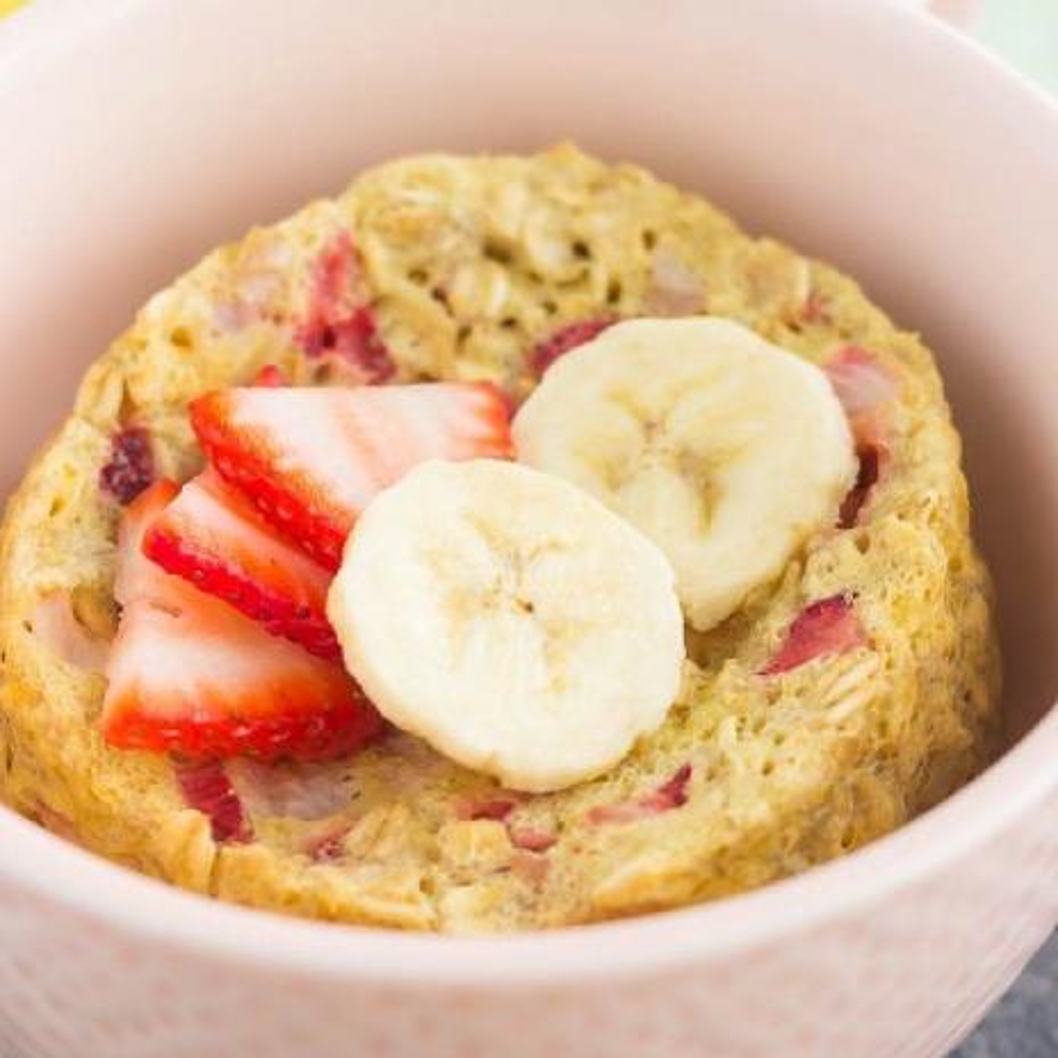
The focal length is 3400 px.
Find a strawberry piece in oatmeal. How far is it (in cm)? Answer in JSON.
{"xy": [817, 635], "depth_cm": 28.1}
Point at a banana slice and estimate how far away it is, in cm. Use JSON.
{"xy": [507, 621], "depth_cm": 28.0}
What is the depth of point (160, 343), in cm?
30.7
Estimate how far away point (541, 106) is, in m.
0.335
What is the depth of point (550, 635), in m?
0.280
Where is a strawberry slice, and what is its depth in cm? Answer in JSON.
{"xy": [340, 448], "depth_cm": 29.2}
